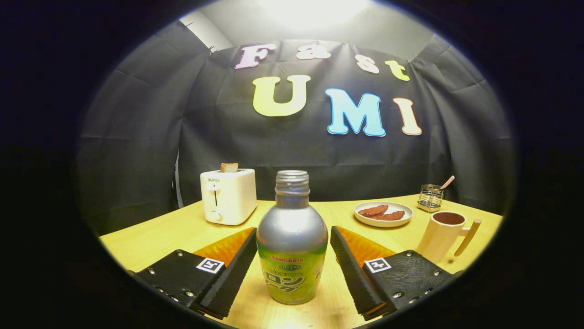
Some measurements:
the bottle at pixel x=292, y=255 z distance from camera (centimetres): 9.5
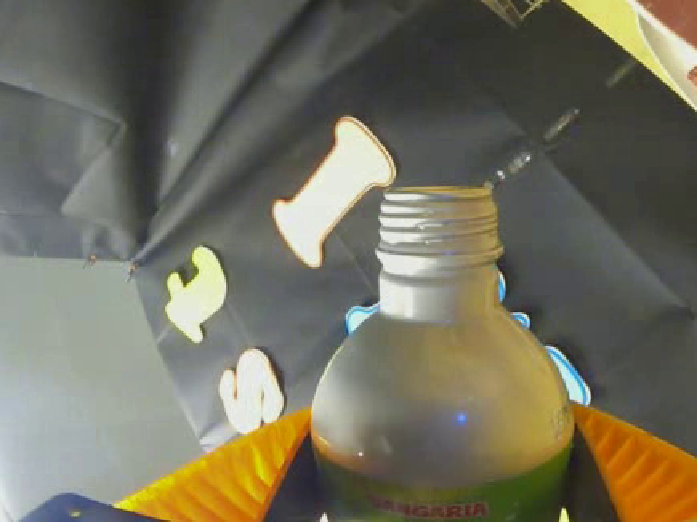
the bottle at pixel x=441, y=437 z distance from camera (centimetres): 10.2
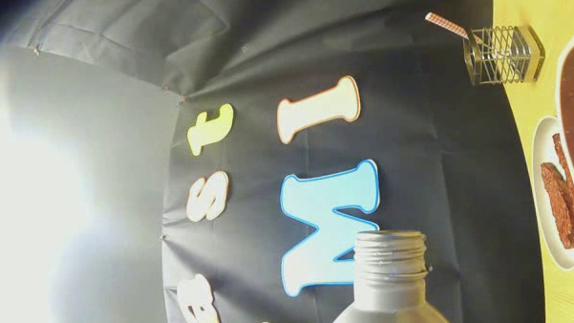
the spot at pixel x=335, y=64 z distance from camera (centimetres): 96.5
